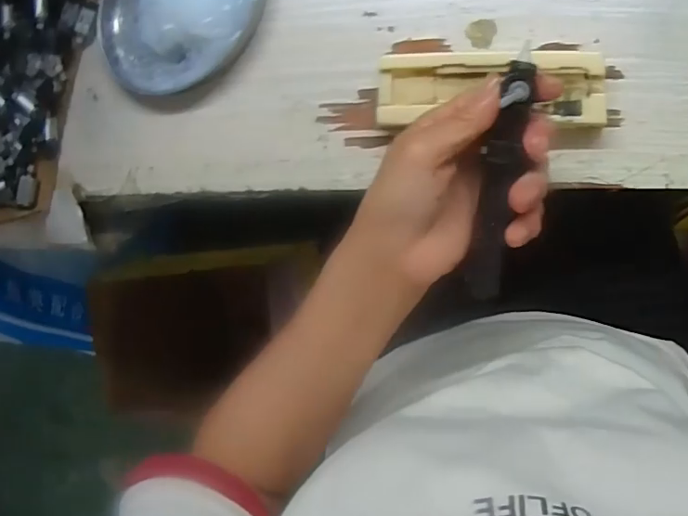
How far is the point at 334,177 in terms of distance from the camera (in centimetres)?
37.4

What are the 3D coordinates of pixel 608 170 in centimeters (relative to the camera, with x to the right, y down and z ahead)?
(16.3, -5.4, 32.6)

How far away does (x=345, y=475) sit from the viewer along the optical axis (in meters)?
0.251

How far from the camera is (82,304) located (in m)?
0.832

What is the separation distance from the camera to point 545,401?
28.3 cm

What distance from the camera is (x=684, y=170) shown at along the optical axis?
310 mm

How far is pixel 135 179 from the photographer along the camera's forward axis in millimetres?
418

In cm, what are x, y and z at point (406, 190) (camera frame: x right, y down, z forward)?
(2.9, -3.1, 26.4)

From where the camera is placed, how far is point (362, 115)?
0.366 meters

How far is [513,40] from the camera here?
33.2cm

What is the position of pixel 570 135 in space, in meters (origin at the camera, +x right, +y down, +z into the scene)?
(0.136, -0.075, 0.323)

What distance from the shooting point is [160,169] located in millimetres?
410
